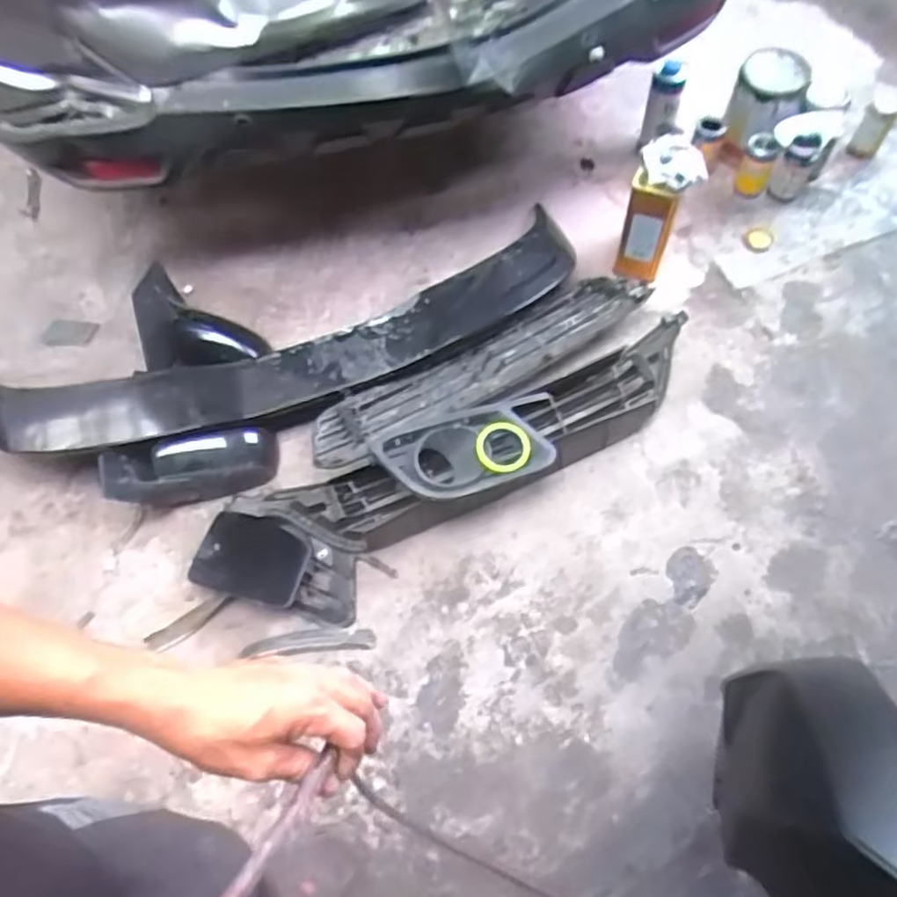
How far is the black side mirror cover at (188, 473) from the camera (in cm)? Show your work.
Endpoints: (101, 487), (279, 453)
Physical span ≈ 34.6 cm
Span in pixels = √((279 - 101)² + (487 - 453)²) = 181 px
Focal length ≈ 690 px
Depth = focal length · physical span / span in pixels = 690 · 34.6 / 181 = 131.9 cm
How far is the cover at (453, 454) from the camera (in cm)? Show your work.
Endpoints: (388, 472), (541, 434)
Physical span ≈ 29.5 cm
Span in pixels = √((541 - 388)² + (472 - 434)²) = 158 px
Depth = focal length · physical span / span in pixels = 690 · 29.5 / 158 = 128.8 cm
